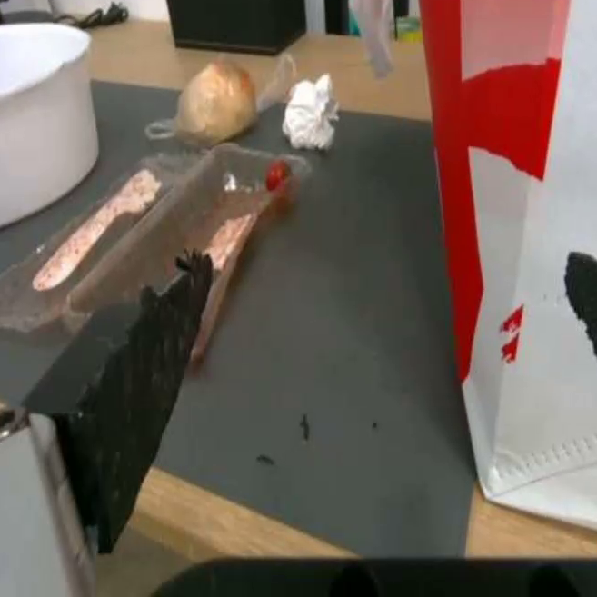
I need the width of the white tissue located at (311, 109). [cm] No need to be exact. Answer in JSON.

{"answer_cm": 6}

